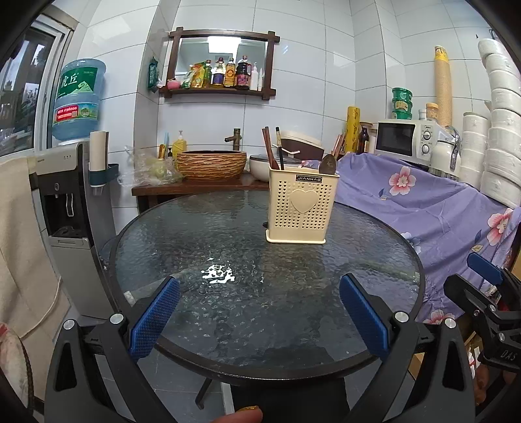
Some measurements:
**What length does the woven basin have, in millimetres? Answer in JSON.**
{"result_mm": 356}

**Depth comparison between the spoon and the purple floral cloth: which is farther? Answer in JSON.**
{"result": "purple floral cloth"}

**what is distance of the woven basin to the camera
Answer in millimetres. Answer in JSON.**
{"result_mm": 898}

